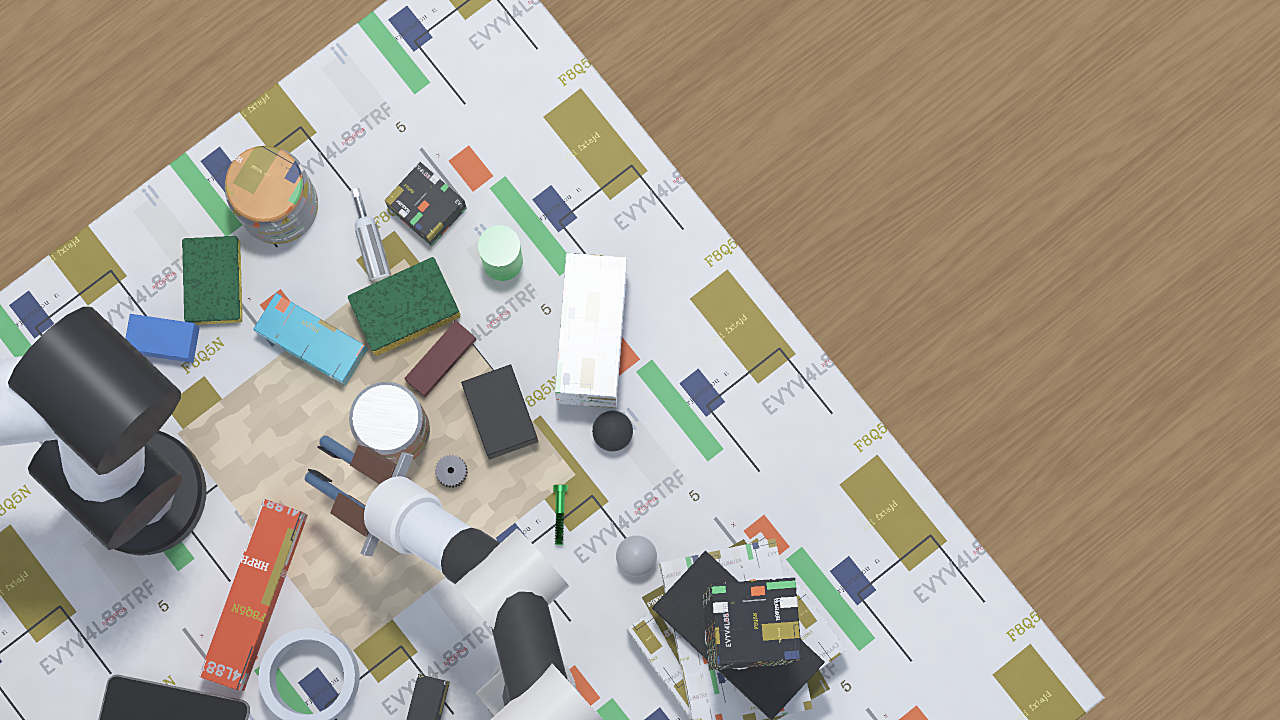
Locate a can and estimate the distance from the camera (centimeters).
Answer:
(389, 420), 242.6 centimeters

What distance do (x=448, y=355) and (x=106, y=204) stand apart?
1147 mm

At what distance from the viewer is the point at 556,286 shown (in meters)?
2.560

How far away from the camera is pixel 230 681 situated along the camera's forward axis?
2457 millimetres

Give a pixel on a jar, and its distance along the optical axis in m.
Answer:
(271,194), 2.458 m

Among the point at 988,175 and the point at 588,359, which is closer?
the point at 588,359

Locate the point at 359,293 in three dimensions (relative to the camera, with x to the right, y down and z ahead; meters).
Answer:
(-0.293, -0.069, 2.517)

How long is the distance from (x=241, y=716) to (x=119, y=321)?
43.7 centimetres

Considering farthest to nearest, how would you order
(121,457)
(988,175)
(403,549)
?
(988,175) → (403,549) → (121,457)

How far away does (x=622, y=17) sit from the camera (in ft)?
11.635

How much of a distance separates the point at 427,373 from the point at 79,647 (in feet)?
1.503

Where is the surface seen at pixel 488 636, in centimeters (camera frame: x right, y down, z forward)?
(-15.7, 28.7, 250.5)

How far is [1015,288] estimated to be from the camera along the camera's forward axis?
349.3cm

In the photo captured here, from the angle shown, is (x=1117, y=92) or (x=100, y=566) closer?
(x=100, y=566)

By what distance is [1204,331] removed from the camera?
11.439 feet

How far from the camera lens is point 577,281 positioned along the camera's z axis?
247.1 cm

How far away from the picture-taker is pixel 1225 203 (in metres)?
3.515

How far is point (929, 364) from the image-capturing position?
136.82 inches

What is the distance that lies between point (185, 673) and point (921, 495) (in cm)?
78.9
